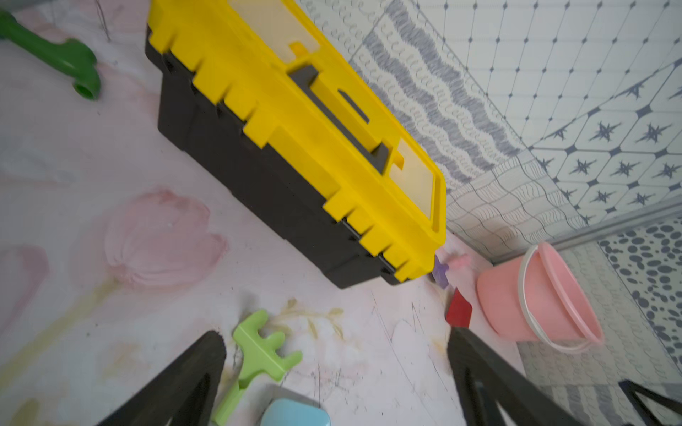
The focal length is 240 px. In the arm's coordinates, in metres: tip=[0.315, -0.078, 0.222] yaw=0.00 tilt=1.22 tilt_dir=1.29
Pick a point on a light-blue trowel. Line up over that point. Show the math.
Light-blue trowel: pixel (295, 413)
Where the gripper would land: (206, 377)
Error right in the picture: about 0.092 m
Error up in the picture: about -0.026 m
Picture right, in the arm's axes = (cos(yaw), sin(yaw)) = (cos(0.00), sin(0.00)) = (1.000, 0.000)
Picture up, in the arm's axes = (-sin(yaw), cos(yaw)) = (0.000, 1.000)
Move = error right * picture right + error up * picture up = 0.092 * (1.000, 0.000) + (-0.026) * (0.000, 1.000) = (0.092, -0.026) m
New position = tip + move = (0.315, -0.078) + (0.092, -0.026) = (0.407, -0.104) m
Length of the move = sqrt(0.092^2 + (-0.026)^2) = 0.096 m
Lined up before moving (within 0.02 m)? 0.096 >= 0.02, so no
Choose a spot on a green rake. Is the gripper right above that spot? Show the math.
Green rake: pixel (264, 350)
Where the gripper would land: (206, 377)
Error right in the picture: about 0.049 m
Error up in the picture: about 0.024 m
Picture right, in the arm's axes = (cos(yaw), sin(yaw)) = (cos(0.00), sin(0.00)) = (1.000, 0.000)
Picture up, in the arm's axes = (-sin(yaw), cos(yaw)) = (0.000, 1.000)
Move = error right * picture right + error up * picture up = 0.049 * (1.000, 0.000) + 0.024 * (0.000, 1.000) = (0.049, 0.024) m
New position = tip + move = (0.315, -0.078) + (0.049, 0.024) = (0.364, -0.054) m
Length of the move = sqrt(0.049^2 + 0.024^2) = 0.055 m
Lined up (within 0.02 m)? 0.055 >= 0.02, so no
